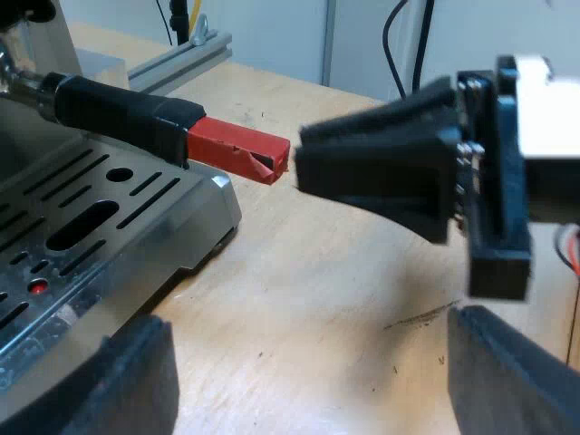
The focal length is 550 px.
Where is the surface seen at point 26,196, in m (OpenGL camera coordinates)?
(-0.181, 0.024, -0.371)

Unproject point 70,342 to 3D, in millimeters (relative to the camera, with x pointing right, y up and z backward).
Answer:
(-120, -59, -292)

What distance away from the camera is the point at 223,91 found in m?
0.645

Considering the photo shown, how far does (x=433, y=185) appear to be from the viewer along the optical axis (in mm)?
220

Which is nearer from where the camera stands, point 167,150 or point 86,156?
point 167,150

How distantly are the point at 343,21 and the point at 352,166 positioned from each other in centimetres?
115.2

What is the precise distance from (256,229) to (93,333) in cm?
17.0

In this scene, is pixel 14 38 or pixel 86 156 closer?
pixel 14 38

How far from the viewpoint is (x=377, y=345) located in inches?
14.10

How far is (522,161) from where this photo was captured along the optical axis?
0.657 feet

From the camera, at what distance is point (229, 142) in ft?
0.822

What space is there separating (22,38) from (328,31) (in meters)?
1.090

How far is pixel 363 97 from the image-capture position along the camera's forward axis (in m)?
0.653

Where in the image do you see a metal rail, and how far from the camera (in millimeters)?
(181, 59), 639 millimeters

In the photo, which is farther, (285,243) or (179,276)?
(285,243)

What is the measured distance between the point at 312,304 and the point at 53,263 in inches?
6.57

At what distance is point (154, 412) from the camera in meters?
0.106

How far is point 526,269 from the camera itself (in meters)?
0.176

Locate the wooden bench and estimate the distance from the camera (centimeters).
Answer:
(317, 290), 39.4 centimeters
